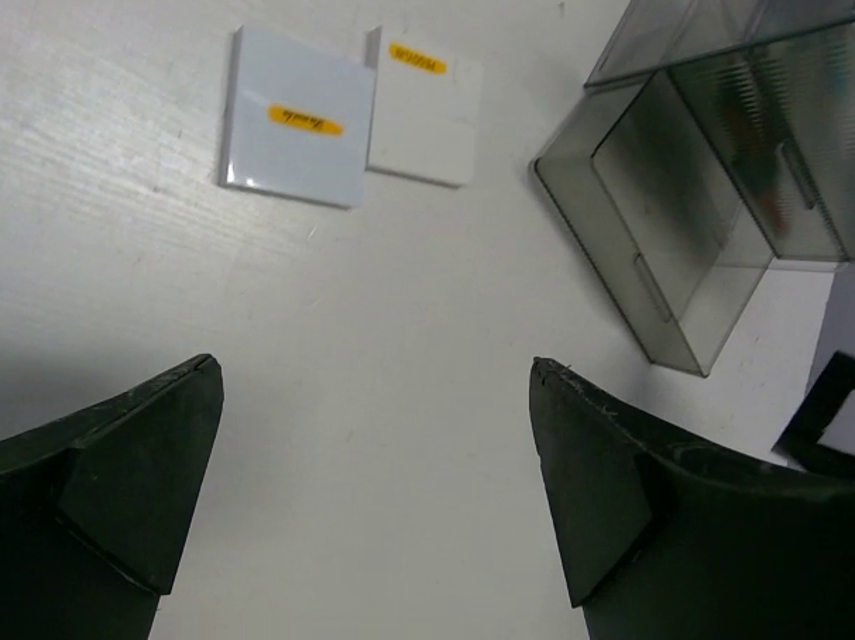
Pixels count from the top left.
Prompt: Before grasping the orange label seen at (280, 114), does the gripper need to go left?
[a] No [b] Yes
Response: [b]

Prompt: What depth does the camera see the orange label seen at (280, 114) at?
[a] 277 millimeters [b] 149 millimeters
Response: [a]

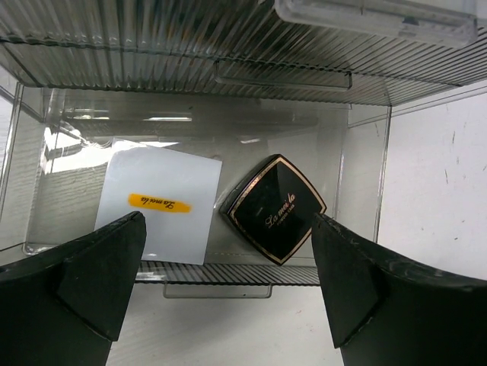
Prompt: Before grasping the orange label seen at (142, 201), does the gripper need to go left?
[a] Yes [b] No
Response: [a]

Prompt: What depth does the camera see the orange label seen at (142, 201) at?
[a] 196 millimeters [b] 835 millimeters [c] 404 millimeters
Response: [a]

